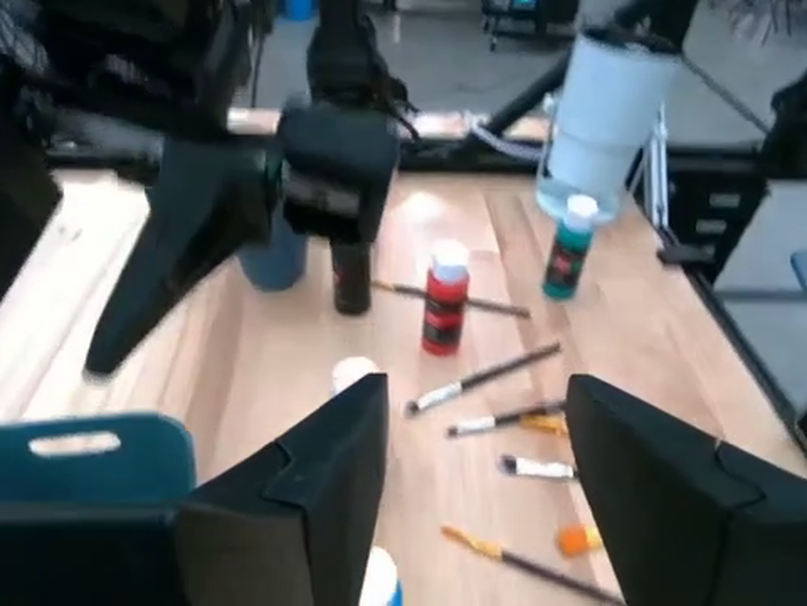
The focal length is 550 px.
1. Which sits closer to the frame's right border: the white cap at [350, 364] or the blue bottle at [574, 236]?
The blue bottle.
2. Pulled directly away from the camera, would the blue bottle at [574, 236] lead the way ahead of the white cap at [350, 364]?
Yes.
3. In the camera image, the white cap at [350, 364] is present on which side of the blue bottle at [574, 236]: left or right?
Left.
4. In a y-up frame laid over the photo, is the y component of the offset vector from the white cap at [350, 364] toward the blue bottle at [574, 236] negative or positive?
Positive.
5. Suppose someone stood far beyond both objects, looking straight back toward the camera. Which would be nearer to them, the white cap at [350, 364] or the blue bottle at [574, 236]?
The blue bottle.
